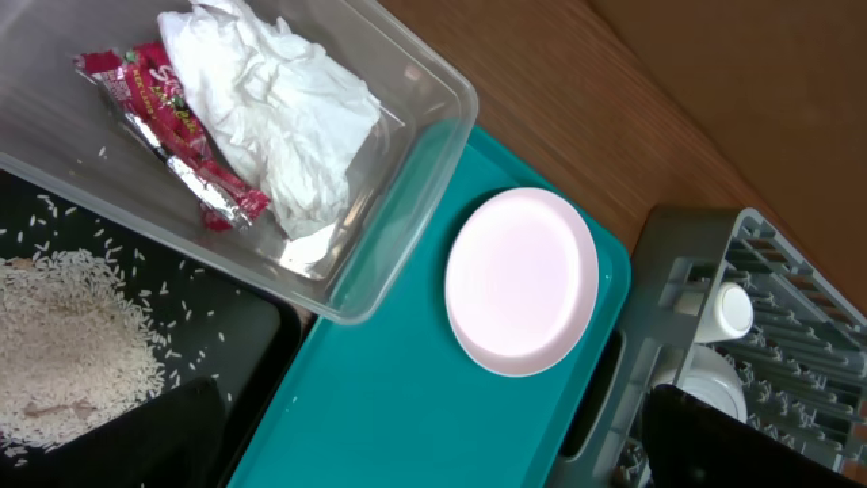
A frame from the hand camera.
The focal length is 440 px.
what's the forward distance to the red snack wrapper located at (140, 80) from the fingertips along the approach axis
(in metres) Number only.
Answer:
0.218
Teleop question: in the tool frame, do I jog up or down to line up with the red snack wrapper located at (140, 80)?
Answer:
up
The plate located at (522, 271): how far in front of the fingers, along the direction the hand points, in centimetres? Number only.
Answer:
32.2
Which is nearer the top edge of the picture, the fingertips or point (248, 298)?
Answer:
point (248, 298)
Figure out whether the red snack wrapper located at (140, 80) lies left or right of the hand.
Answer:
left
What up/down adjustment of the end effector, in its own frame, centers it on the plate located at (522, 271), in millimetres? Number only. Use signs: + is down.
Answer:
150
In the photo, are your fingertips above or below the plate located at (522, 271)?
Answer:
below
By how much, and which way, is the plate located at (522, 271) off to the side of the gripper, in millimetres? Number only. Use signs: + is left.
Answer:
-88
